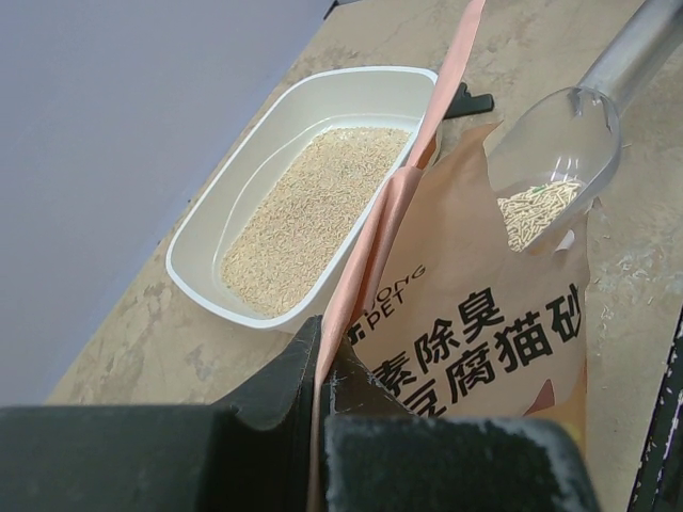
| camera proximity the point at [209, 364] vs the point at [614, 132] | point at [614, 132] |
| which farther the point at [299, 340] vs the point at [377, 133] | point at [377, 133] |
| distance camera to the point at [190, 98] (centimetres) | 74 |
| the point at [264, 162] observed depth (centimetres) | 61 |
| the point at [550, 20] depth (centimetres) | 55 |
